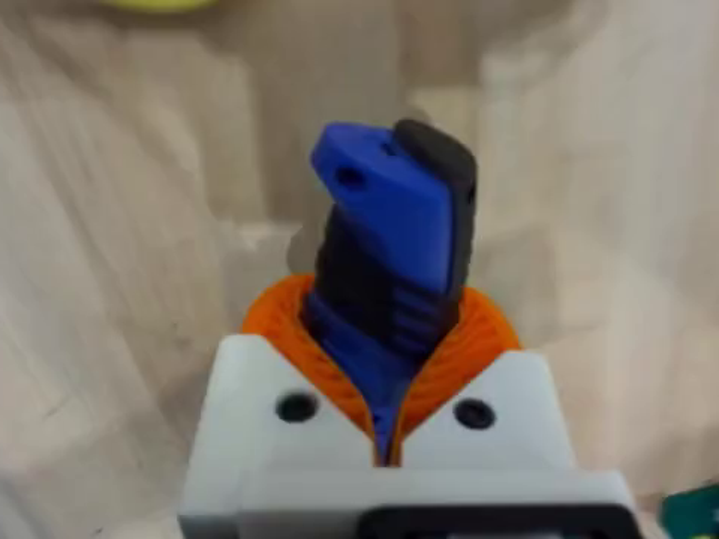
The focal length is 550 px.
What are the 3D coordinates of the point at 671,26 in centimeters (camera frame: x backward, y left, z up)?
(-22.0, -12.8, 10.0)

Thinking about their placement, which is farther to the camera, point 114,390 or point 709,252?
point 709,252

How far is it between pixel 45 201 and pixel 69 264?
0.092 feet

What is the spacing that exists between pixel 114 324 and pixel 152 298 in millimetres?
21

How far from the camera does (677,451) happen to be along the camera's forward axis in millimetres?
361

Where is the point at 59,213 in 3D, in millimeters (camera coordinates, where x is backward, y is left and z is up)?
(-215, 117, 22)

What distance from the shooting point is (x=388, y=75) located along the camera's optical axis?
210 millimetres

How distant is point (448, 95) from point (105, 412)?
0.215 metres

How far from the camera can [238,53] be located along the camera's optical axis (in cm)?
19.7

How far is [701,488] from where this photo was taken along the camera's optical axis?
15.23 inches

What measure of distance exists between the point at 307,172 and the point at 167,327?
0.096m

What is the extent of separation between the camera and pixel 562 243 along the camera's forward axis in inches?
10.30

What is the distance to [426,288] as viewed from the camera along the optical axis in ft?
0.519

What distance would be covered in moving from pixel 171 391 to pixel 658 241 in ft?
0.824

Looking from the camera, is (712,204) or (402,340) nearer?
(402,340)

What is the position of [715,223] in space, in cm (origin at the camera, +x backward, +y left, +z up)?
(-27.2, -17.9, 2.3)

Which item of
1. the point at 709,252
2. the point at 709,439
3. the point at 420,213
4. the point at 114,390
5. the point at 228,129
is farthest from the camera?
the point at 709,439

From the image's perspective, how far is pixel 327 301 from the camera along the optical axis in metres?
0.166

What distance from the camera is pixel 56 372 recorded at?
25.0 centimetres

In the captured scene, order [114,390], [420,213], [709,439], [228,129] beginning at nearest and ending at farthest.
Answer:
[420,213] < [228,129] < [114,390] < [709,439]

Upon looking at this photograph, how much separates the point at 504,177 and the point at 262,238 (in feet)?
0.356

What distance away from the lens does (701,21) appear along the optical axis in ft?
0.725
